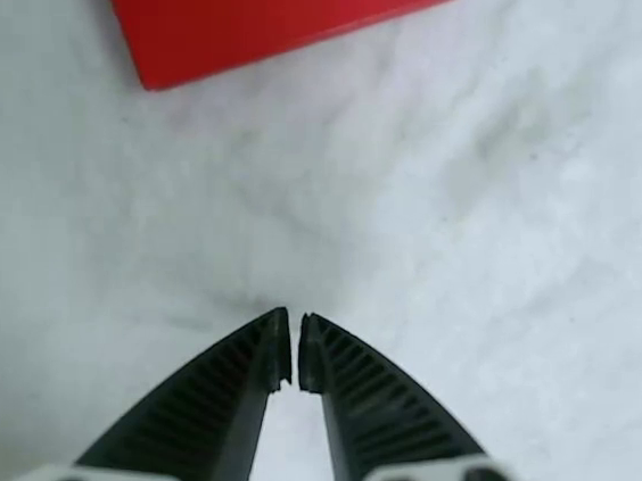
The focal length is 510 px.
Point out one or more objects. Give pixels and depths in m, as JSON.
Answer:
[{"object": "red triangle", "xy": [271, 18], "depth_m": 0.100}]

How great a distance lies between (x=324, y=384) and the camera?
4.05 inches

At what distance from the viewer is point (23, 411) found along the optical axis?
128mm

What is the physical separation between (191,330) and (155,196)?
0.034 metres

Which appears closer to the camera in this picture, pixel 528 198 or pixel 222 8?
pixel 222 8

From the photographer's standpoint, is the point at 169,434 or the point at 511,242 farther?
the point at 511,242

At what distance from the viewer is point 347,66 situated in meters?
0.111

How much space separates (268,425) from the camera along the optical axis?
0.434 ft

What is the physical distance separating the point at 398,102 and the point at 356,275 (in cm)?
4.1

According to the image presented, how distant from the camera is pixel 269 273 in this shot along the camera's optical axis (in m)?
0.122

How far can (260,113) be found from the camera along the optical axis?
11.2cm

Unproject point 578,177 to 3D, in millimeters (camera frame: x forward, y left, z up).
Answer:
(119, -59, 14)

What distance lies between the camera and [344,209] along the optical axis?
119mm

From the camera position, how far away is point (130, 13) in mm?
98

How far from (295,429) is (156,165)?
0.075 meters

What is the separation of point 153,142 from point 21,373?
6.6 cm

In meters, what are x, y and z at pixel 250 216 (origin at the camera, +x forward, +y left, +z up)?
(0.118, 0.016, 0.006)
